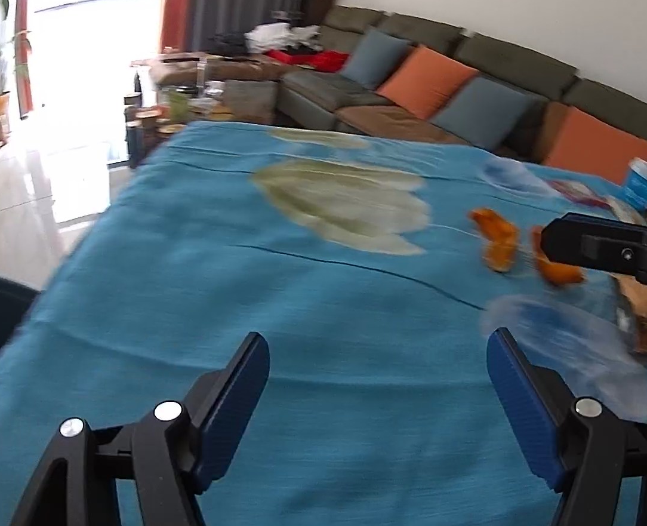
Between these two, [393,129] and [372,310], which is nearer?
[372,310]

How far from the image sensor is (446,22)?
6.378 ft

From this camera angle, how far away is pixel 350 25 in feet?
7.794

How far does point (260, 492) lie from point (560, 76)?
6.270ft

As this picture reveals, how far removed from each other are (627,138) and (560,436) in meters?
1.529

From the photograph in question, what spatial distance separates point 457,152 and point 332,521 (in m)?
0.430

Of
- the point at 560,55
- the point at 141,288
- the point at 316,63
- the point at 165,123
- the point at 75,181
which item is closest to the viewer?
the point at 141,288

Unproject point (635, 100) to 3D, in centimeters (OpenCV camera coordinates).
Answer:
(134.1, -70.4, 105.2)

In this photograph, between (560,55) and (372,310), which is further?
(560,55)

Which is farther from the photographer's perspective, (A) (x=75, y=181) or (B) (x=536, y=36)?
(A) (x=75, y=181)

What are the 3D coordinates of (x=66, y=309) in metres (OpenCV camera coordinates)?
(-0.148, 0.028, 0.171)

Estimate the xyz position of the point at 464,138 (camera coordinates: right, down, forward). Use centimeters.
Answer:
(62.3, -55.7, 149.7)

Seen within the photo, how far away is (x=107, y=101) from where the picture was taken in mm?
2755

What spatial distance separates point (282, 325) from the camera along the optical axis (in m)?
0.190

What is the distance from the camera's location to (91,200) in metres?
1.568

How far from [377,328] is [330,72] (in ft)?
7.851

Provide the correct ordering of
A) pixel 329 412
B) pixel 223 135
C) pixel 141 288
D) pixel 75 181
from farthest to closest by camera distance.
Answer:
pixel 75 181
pixel 223 135
pixel 141 288
pixel 329 412

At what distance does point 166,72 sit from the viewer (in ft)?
6.155

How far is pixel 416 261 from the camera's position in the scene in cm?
25.1

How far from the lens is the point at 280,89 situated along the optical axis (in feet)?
7.138

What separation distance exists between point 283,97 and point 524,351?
89.61 inches

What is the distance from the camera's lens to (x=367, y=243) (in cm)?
26.1

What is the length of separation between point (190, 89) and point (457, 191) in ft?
4.760
